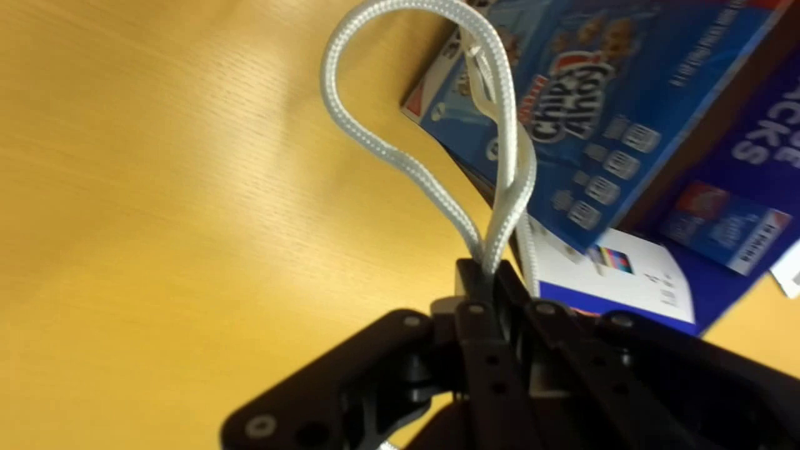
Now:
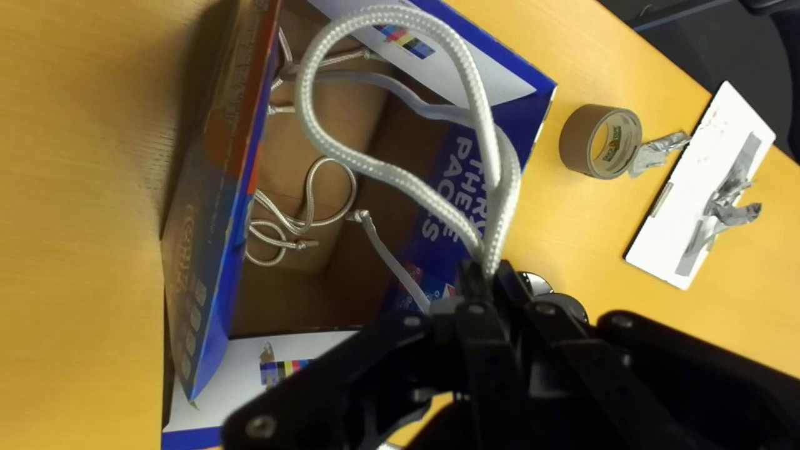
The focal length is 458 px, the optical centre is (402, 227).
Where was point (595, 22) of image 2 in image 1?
out of view
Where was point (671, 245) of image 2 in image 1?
out of view
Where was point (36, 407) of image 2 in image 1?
[229, 251]
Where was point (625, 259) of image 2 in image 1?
hidden
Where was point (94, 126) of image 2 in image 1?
out of view
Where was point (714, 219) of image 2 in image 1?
out of view
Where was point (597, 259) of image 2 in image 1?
hidden
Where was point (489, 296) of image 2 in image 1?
on the gripper
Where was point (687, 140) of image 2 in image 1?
out of view
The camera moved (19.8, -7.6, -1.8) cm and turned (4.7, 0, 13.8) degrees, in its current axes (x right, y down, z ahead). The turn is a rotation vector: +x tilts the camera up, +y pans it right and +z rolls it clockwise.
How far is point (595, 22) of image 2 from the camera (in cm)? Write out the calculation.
In image 1: out of view, so can't triangulate
Depth ≈ 54.3 cm
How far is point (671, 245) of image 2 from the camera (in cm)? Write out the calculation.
In image 1: out of view, so can't triangulate
Depth ≈ 75.2 cm
